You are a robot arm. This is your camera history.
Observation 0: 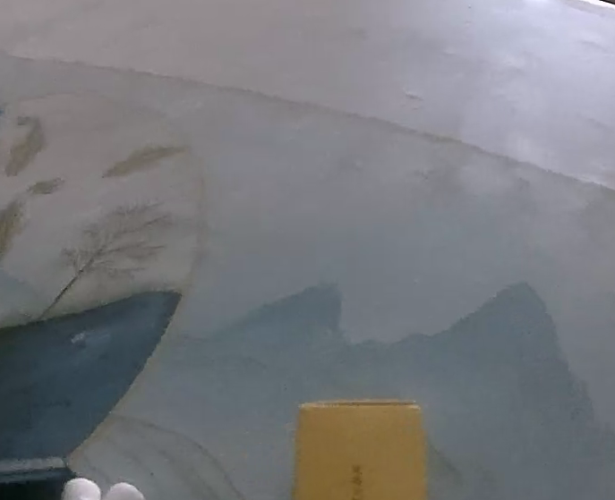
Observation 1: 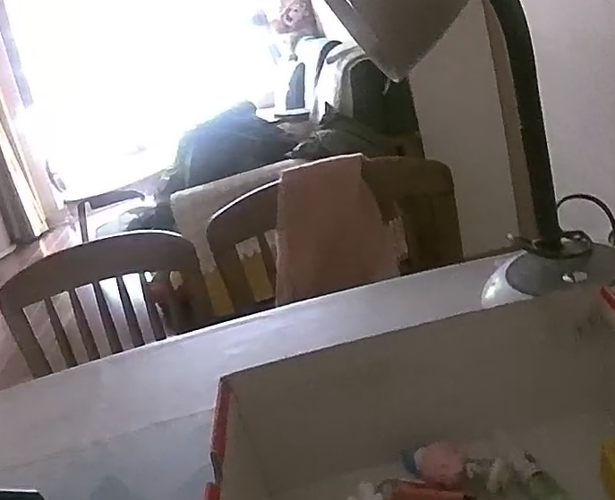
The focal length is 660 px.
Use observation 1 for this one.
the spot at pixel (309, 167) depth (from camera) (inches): 45.0
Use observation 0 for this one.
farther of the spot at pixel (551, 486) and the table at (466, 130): table at (466, 130)
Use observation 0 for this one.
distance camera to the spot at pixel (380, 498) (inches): 4.6
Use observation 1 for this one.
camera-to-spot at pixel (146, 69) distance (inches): 168.7
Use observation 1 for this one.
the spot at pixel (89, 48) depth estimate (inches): 166.0
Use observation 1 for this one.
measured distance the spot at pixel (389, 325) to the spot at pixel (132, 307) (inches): 26.5
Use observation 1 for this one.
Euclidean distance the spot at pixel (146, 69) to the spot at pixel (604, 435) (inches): 169.1
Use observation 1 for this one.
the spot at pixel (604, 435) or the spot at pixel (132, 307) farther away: spot at pixel (132, 307)
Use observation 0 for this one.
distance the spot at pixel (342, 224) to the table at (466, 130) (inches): 2.8
